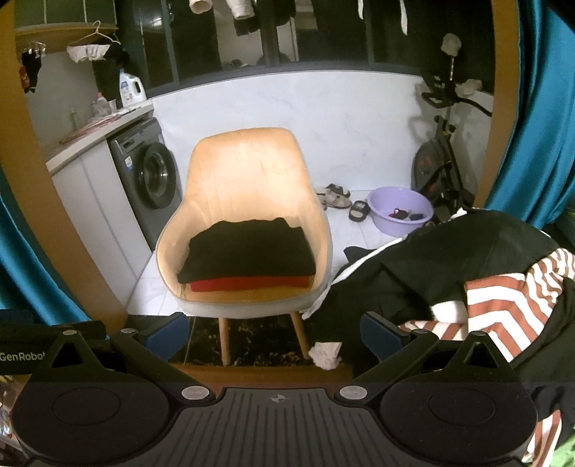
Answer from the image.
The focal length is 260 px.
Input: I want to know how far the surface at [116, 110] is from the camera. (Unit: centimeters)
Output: 161.5 centimeters
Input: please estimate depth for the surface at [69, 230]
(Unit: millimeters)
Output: 912 millimeters
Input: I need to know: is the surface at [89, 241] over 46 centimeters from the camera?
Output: yes
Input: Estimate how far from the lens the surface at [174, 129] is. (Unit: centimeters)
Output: 178.9 centimeters
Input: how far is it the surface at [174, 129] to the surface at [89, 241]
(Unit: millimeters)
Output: 1117 millimeters
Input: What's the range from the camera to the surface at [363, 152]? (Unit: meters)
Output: 1.883 meters
